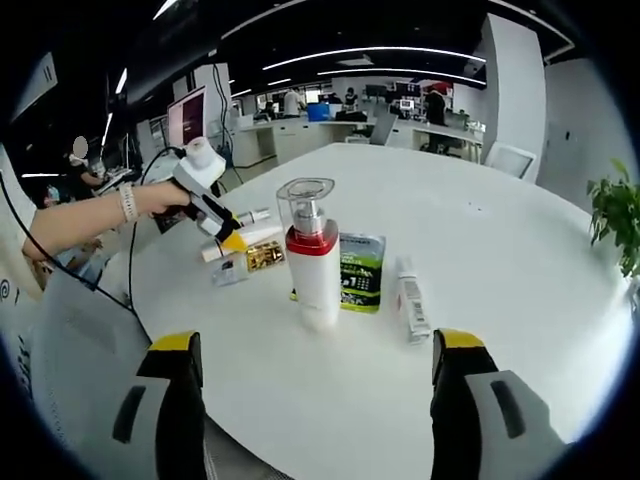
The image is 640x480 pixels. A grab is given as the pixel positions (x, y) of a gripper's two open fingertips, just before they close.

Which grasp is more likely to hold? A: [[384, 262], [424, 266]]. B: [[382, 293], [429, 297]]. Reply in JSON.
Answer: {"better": "B", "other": "off_balance"}

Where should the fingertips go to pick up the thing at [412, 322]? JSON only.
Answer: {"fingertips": [[380, 300], [431, 301]]}

